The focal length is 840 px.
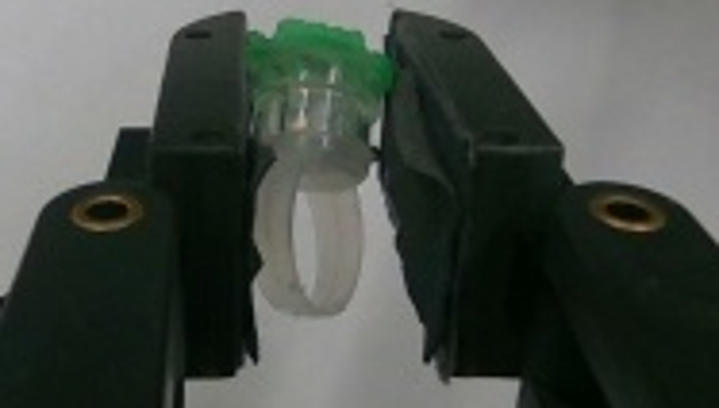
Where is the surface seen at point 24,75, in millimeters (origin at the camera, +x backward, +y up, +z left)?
(-166, 27, 70)

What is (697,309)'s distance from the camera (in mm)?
66

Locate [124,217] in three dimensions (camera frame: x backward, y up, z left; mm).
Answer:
(-73, -1, 21)

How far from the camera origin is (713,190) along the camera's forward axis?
0.175m

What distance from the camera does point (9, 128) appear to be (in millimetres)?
160

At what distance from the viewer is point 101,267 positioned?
2.64 inches

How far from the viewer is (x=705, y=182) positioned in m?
0.176

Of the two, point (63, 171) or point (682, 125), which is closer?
point (63, 171)

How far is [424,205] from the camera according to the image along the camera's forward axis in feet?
0.288

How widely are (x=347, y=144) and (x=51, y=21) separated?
0.366 ft

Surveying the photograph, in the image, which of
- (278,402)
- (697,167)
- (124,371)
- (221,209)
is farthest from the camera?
(697,167)

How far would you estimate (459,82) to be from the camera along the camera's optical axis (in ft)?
0.291

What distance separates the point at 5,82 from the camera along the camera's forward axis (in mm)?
164

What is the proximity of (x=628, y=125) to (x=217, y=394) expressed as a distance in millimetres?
100

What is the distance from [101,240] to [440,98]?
37 millimetres

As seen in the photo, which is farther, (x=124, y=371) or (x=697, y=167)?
(x=697, y=167)

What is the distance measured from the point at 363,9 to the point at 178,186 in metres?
0.116

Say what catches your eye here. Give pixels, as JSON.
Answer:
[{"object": "green-topped ring", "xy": [313, 159]}]
